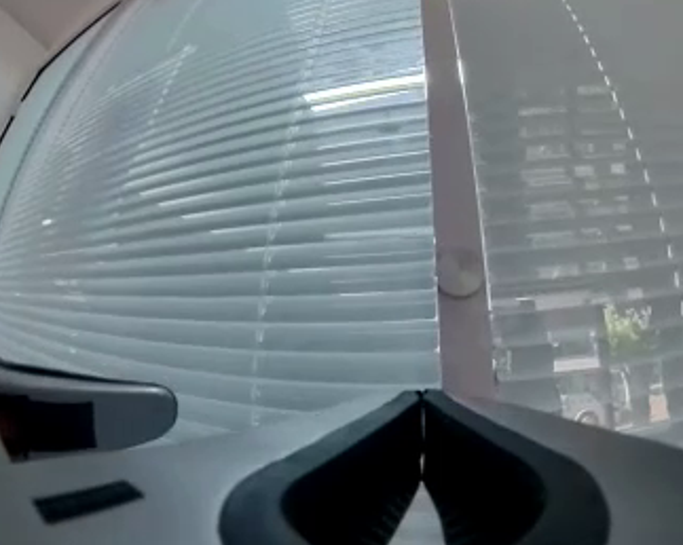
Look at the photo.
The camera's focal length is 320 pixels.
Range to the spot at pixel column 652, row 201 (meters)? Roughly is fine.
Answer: 0.17 m.
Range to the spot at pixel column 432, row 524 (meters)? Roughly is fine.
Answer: 0.18 m.
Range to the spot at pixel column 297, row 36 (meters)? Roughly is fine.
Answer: 0.39 m.
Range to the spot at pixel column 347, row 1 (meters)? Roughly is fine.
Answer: 0.37 m.
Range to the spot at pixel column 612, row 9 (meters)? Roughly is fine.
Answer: 0.22 m.
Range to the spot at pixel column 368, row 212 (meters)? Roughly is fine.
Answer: 0.27 m.
